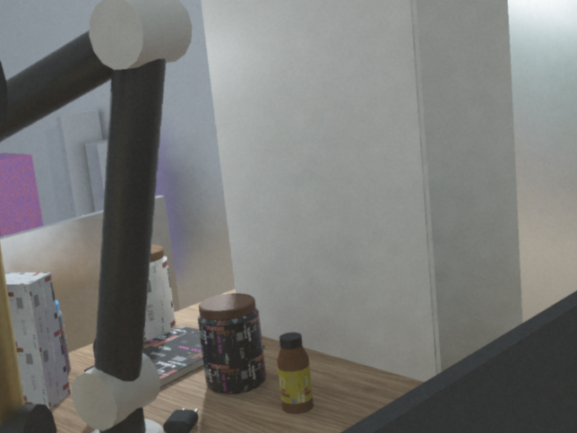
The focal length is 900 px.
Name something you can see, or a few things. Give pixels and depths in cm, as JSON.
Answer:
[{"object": "jar", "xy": [231, 343], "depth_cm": 125.5}, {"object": "bottle", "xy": [294, 375], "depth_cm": 118.1}, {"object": "charger", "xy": [181, 421], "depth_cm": 116.0}]

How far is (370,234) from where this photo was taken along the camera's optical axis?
1268mm

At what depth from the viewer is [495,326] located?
1.31 meters

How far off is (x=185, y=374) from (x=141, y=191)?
1.552 ft

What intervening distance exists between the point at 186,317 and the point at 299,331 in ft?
0.96

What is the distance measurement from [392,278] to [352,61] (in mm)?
305

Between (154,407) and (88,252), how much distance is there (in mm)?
655

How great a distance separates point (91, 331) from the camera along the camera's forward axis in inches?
73.48

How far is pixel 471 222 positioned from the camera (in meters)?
1.25

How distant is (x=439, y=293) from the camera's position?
1.21 metres

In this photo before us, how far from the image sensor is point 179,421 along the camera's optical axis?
1.16 metres

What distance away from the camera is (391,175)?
1.21m

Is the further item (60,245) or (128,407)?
(60,245)

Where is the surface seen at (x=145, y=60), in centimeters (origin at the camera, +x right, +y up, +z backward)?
(-14.6, 16.0, -91.8)

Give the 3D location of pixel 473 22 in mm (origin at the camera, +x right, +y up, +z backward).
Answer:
(249, 261, -1209)

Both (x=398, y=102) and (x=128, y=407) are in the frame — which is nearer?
(x=128, y=407)

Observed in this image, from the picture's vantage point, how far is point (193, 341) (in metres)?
1.48

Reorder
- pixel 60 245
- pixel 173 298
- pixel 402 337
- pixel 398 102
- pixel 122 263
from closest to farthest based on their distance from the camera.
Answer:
pixel 122 263, pixel 398 102, pixel 402 337, pixel 60 245, pixel 173 298
